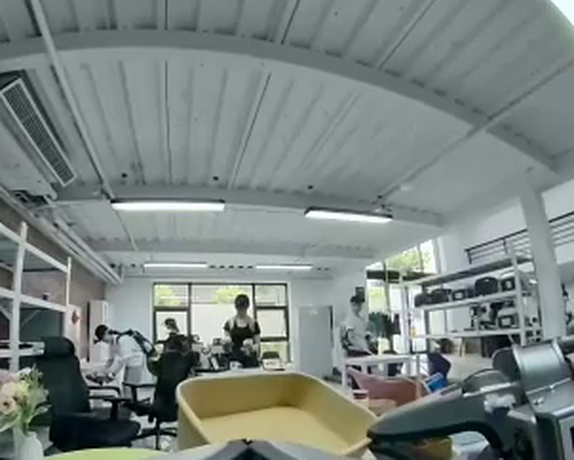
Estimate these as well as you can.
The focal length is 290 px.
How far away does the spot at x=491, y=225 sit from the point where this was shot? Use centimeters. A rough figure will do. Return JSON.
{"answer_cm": 691}
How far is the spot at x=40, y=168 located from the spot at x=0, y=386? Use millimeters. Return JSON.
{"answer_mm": 2600}
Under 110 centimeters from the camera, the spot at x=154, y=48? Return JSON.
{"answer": false}
